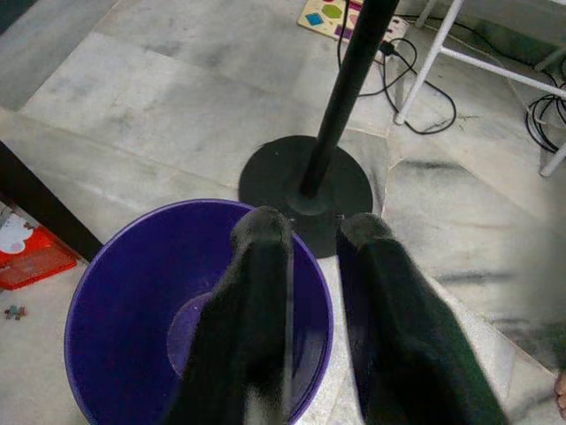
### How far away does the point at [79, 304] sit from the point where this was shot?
34.2 cm

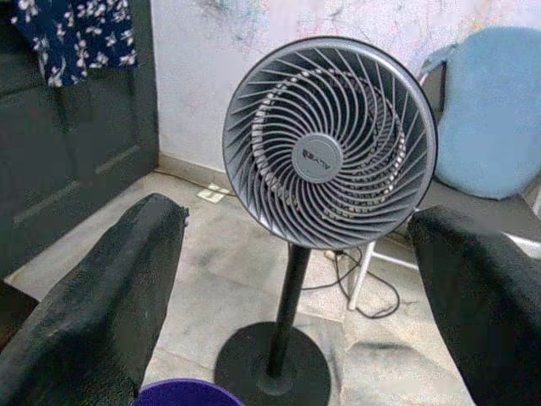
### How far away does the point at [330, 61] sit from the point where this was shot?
38.0 cm

